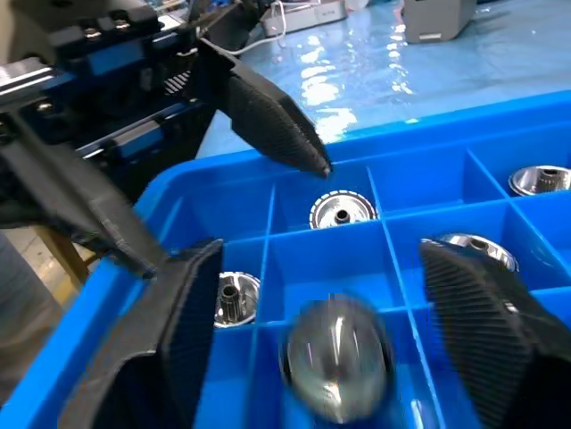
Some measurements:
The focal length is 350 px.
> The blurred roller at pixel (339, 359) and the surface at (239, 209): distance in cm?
12.4cm.
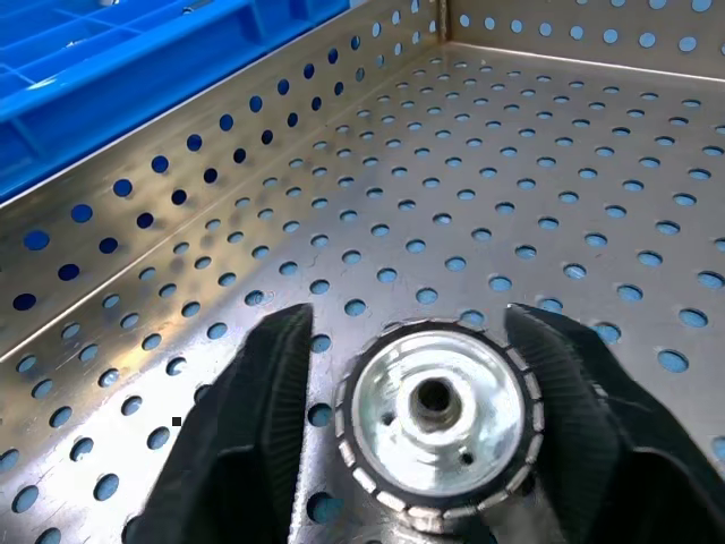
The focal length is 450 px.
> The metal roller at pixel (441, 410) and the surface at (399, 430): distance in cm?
0.9cm.
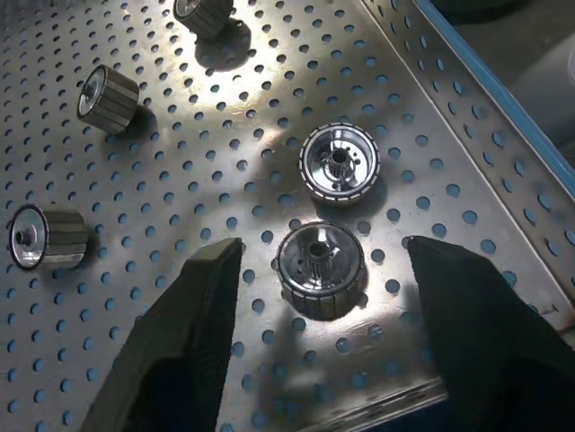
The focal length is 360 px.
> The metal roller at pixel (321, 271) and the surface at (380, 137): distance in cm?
7.6cm.
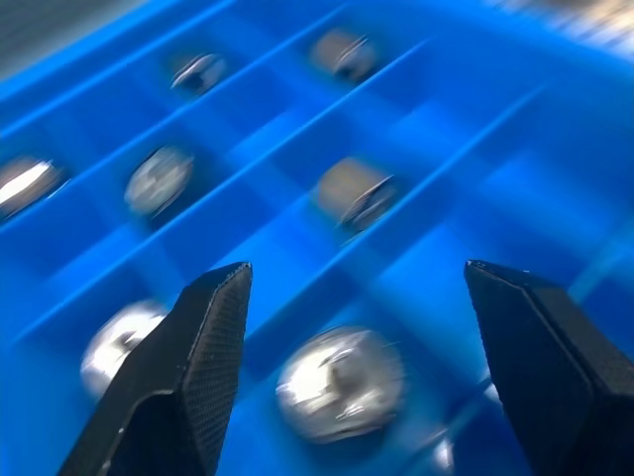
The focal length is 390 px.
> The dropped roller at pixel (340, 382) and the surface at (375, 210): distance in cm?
6.3cm.
